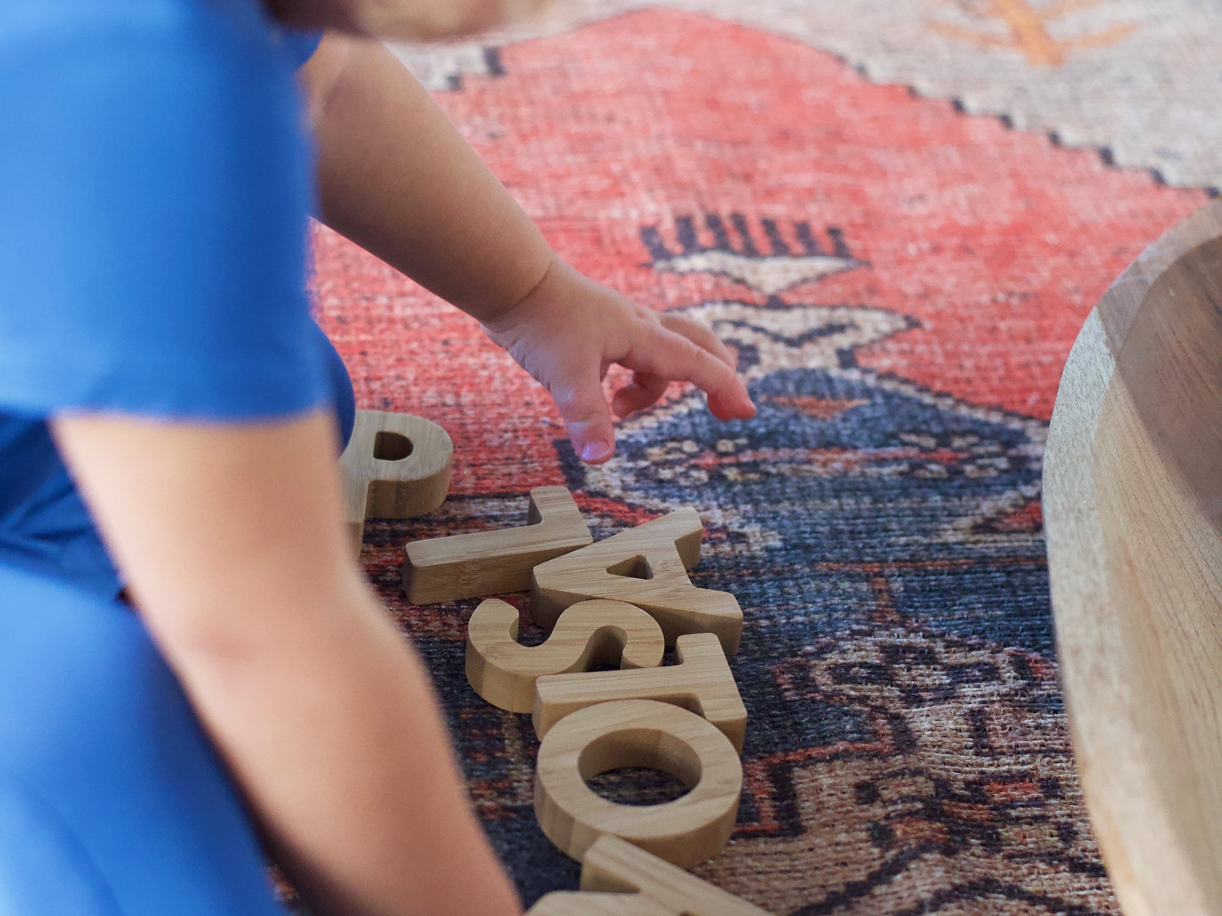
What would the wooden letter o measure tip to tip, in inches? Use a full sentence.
The real-world length of the wooden letter o comes to approximately 2.5 inches.
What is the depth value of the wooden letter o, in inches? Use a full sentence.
The distance from the camera to the wooden letter o is 28.8 inches.
